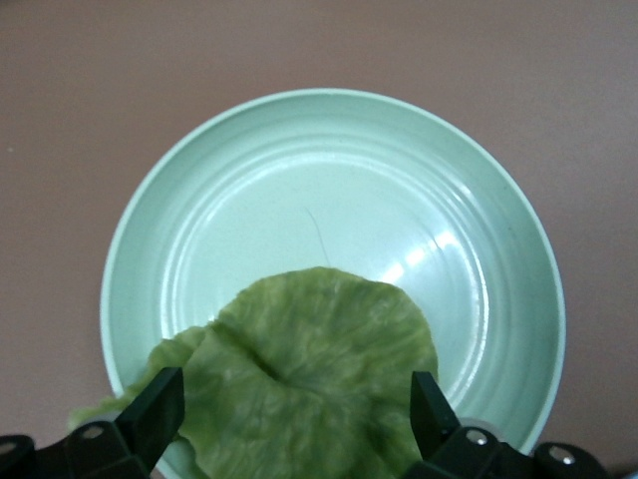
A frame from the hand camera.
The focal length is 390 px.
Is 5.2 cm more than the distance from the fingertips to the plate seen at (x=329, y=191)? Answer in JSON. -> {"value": false}
